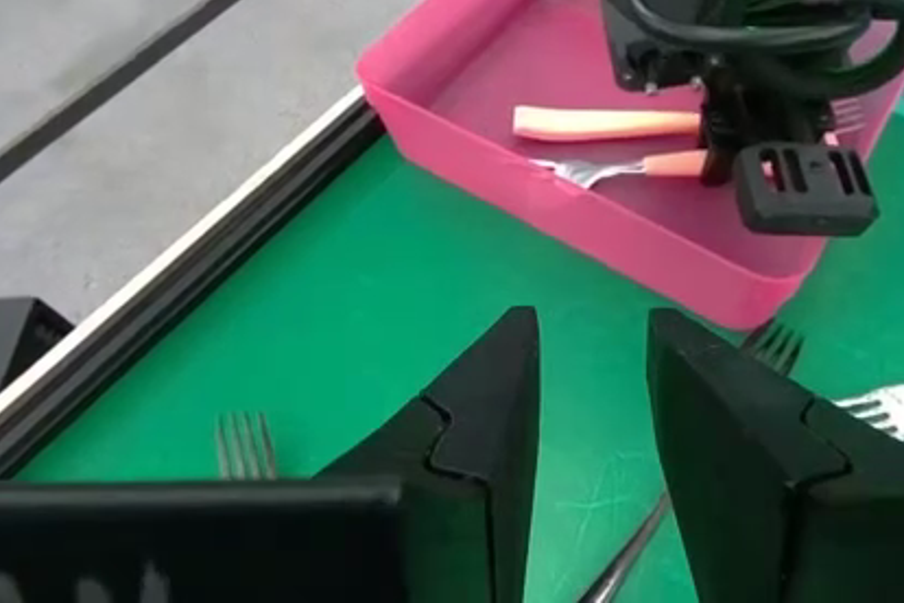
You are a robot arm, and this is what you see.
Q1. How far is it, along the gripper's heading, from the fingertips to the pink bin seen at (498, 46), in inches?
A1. 15.2 inches from the fingertips.

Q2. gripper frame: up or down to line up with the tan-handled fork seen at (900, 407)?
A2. In the gripper frame, the vertical direction toward the tan-handled fork seen at (900, 407) is down.

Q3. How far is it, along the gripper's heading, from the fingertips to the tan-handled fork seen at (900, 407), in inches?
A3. 7.0 inches from the fingertips.

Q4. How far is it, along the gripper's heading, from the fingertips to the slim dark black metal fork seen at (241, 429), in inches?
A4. 7.1 inches from the fingertips.

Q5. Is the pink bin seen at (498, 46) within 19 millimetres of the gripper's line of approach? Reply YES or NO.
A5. NO

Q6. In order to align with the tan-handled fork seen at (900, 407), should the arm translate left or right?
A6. Looks like right.

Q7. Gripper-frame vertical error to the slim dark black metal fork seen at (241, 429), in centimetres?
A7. In the gripper's frame, the vertical correction needed to align with the slim dark black metal fork seen at (241, 429) is 15.2 centimetres down.

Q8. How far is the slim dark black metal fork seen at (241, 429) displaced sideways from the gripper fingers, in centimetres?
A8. 14.6 centimetres left to line up with the slim dark black metal fork seen at (241, 429).

